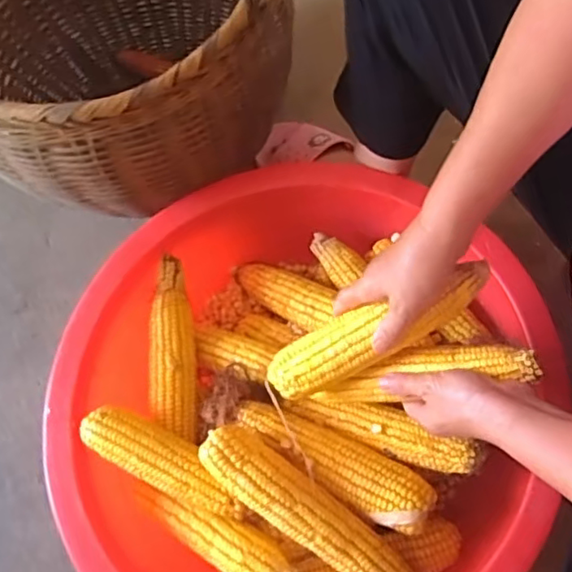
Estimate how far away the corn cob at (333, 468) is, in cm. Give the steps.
Endpoints: (236, 415), (428, 513)
Physical span ≈ 21.0 cm
Span in the image = √((428 − 236)² + (513 − 415)²) = 216 px
Focal length ≈ 600 px
Depth = focal length × physical span / span in the image = 600 × 21.0 / 216 = 58.3 cm
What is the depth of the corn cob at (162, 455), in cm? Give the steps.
Endpoints: (82, 419), (245, 509)
Physical span ≈ 18.7 cm
Span in the image = √((245 − 82)² + (509 − 419)²) = 186 px
Depth = focal length × physical span / span in the image = 600 × 18.7 / 186 = 60.3 cm
